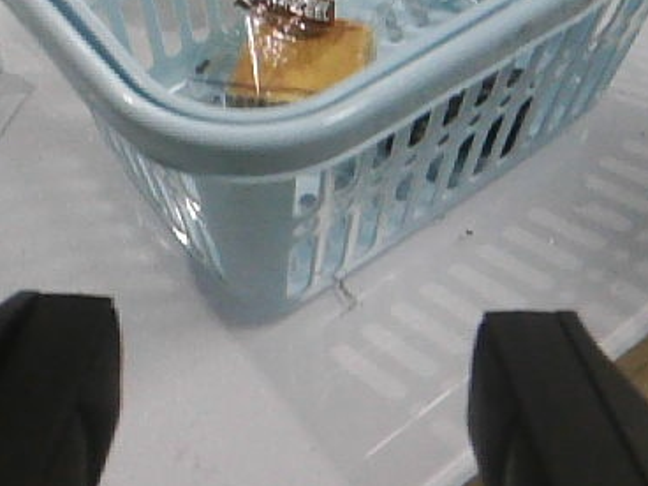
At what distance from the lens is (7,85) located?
20.31 inches

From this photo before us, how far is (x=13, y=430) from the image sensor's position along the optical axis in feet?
0.29

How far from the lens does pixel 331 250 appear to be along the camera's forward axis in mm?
402

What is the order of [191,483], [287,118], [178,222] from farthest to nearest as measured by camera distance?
1. [178,222]
2. [191,483]
3. [287,118]

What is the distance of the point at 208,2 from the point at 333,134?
253 mm

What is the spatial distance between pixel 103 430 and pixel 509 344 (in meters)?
0.05

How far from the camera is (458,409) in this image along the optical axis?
1.348 feet

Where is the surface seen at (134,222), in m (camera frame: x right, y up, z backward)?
(-0.102, 0.011, -0.462)

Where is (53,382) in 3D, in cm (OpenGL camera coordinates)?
(-3.0, -1.5, -9.7)

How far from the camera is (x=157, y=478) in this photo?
1.287 ft

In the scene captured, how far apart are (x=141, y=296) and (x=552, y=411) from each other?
0.36 m

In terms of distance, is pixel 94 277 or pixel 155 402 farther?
pixel 94 277

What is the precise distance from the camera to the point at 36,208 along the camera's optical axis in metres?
0.47

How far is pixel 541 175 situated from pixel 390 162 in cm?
15.3

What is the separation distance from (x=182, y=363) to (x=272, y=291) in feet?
0.20

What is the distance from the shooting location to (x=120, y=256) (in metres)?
0.45

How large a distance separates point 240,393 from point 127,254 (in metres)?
0.10

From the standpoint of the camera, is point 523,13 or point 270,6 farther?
point 270,6

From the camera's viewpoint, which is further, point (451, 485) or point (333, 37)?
point (333, 37)

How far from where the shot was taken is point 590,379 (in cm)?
9.9

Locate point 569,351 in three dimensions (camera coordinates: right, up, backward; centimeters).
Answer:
(2.9, -1.3, -10.5)

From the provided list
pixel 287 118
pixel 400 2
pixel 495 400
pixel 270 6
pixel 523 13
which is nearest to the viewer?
pixel 495 400

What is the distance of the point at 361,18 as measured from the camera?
539 millimetres
